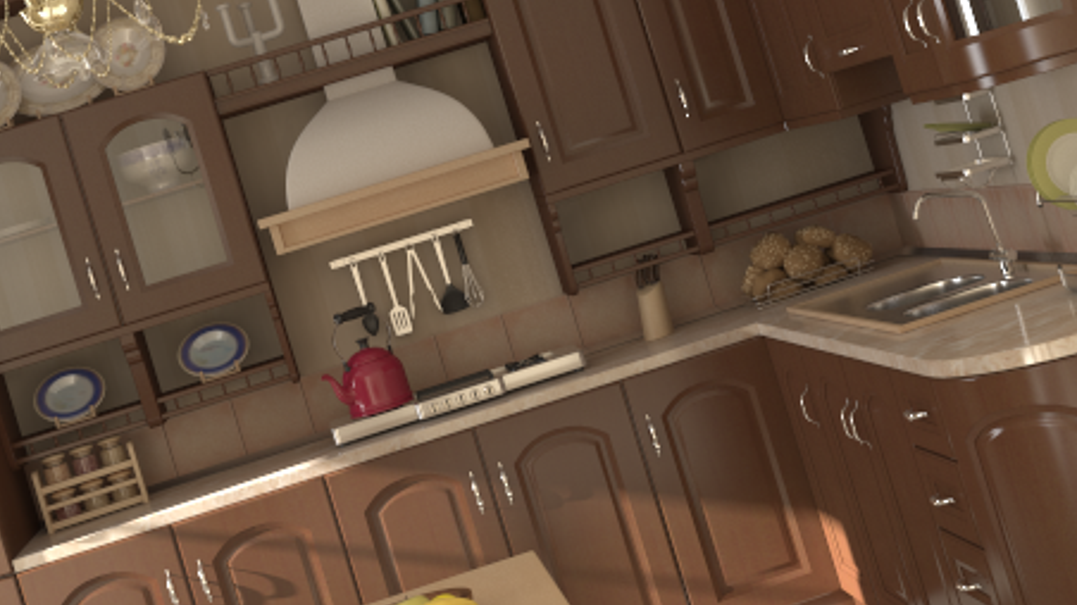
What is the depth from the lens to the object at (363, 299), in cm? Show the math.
Edge pixels: (354, 262), (375, 336)
True span across the line of sight ≈ 22.0 cm
Span in pixels = √((375 − 354)² + (336 − 262)²) = 77 px
Focal length ≈ 2110 px
Distance from the camera = focal length × true span / span in pixels = 2110 × 22.0 / 77 = 602.9 cm
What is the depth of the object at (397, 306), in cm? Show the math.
Edge pixels: (388, 252), (404, 336)
True span across the line of sight ≈ 24.3 cm
Span in pixels = √((404 − 388)² + (336 − 252)²) = 86 px
Distance from the camera = focal length × true span / span in pixels = 2110 × 24.3 / 86 = 596.2 cm
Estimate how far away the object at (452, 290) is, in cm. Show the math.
Edge pixels: (435, 234), (461, 311)
True span across the line of sight ≈ 23.3 cm
Span in pixels = √((461 − 435)² + (311 − 234)²) = 81 px
Distance from the camera = focal length × true span / span in pixels = 2110 × 23.3 / 81 = 607.0 cm
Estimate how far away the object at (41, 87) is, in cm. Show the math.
Edge pixels: (20, 86), (102, 86)
True span across the line of sight ≈ 22.9 cm
Span in pixels = 102 − 20 = 82 px
Distance from the camera = focal length × true span / span in pixels = 2110 × 22.9 / 82 = 589.3 cm
